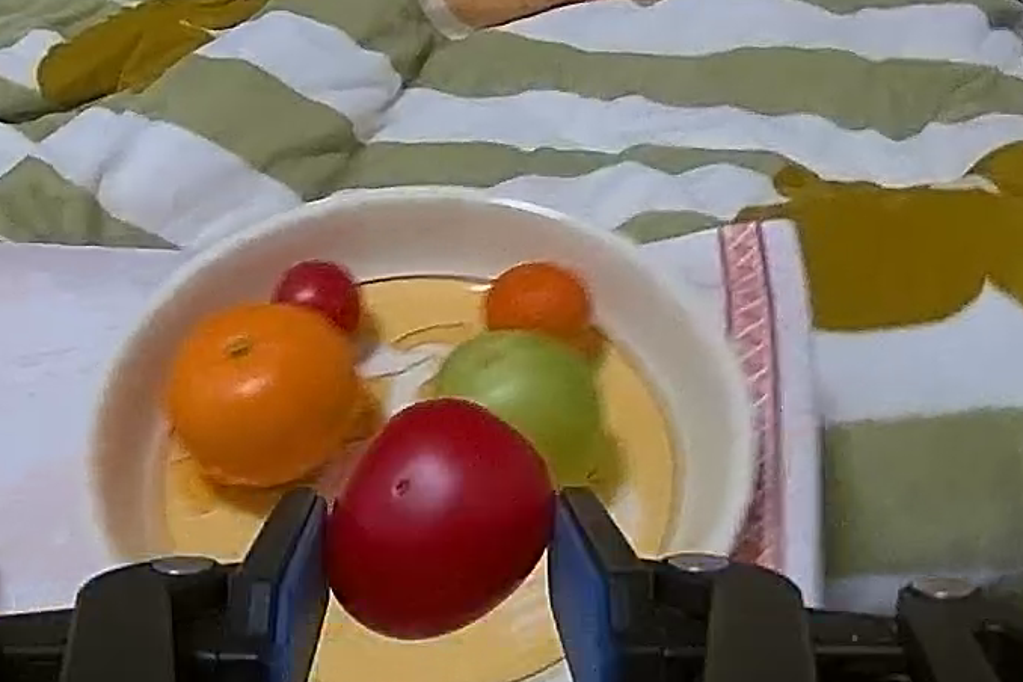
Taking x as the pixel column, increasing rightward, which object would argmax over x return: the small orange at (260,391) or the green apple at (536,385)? the green apple
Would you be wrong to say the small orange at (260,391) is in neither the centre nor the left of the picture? yes
